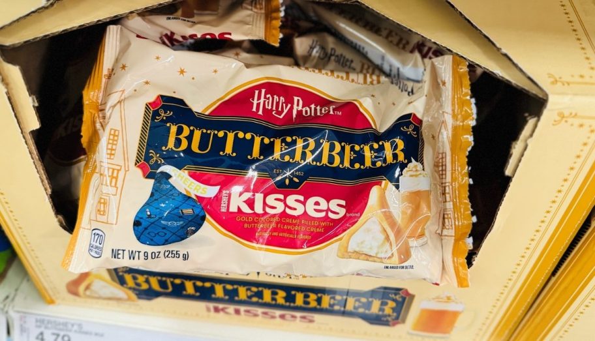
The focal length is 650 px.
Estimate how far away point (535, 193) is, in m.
0.438
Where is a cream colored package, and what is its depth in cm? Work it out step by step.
Position in the image: (269, 169)
Endpoints: (90, 156), (465, 182)
Apparent span = sqrt((465 - 90)^2 + (182 - 156)^2) = 376 px
True span ≈ 26.0 cm
Distance from the camera = focal length * true span / apparent span = 650 * 26.0 / 376 = 44.9 cm
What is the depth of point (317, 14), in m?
0.565
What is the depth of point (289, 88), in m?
0.472
